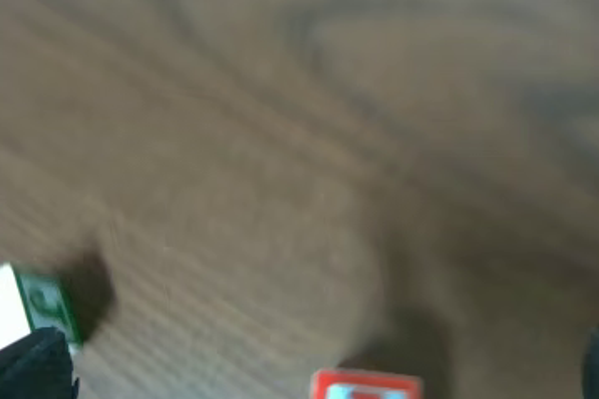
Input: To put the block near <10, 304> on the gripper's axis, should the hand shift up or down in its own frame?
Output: down
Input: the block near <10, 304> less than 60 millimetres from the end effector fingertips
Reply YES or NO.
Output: NO
